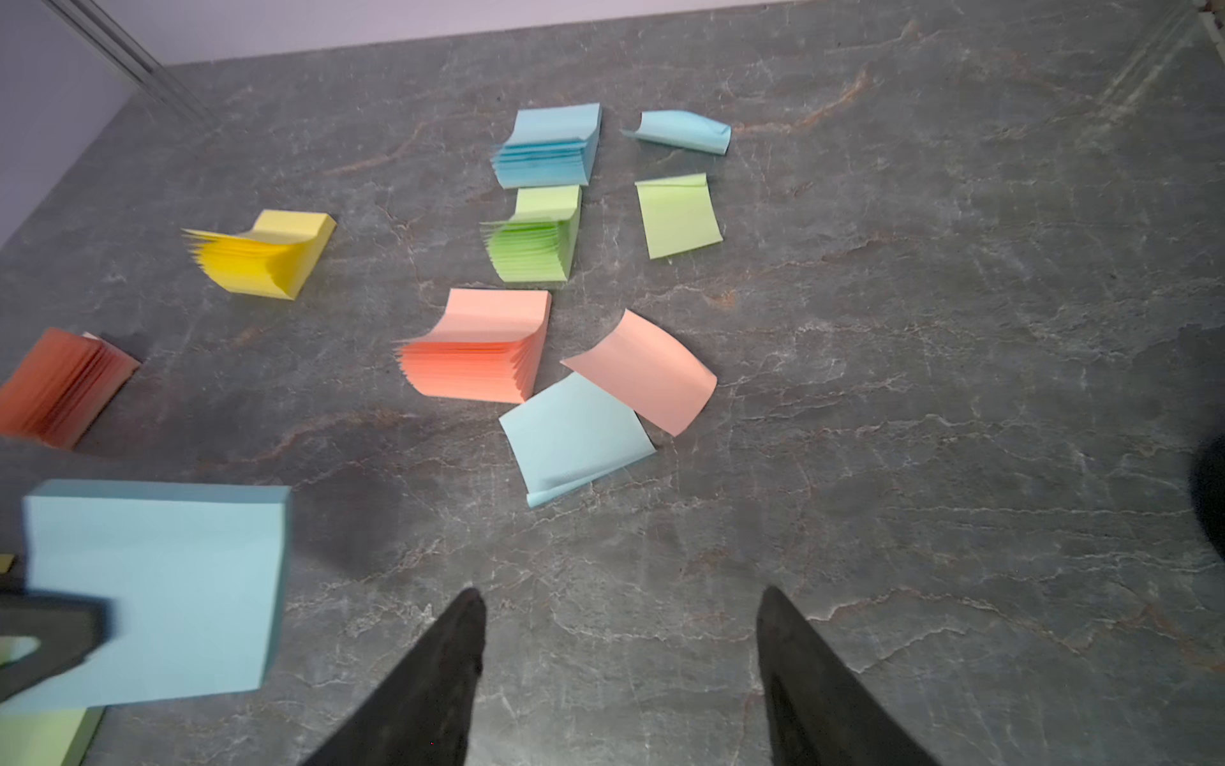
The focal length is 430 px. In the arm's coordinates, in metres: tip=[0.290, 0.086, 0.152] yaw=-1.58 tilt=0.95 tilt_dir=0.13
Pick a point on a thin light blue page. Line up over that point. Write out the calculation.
Thin light blue page: at (176, 551)
Spot straight below the gripper: (670, 612)
Error right in the picture ≈ -0.175 m
Error up in the picture ≈ 0.018 m
Picture right, in the arm's axes = (cos(yaw), sin(yaw)) = (cos(-1.58), sin(-1.58)) = (-0.009, -1.000)
Picture up, in the arm's axes = (-sin(yaw), cos(yaw)) = (1.000, -0.009)
Move = error right × picture right + error up × picture up = -0.175 × (-0.009, -1.000) + 0.018 × (1.000, -0.009) = (0.020, 0.175) m
New position = tip + move = (0.290, 0.086) + (0.020, 0.175) = (0.310, 0.261) m
Distance to move = √(0.020² + 0.175²) = 0.176 m
Lined up before the move (within 0.02 m)? 0.176 ≥ 0.02, so no
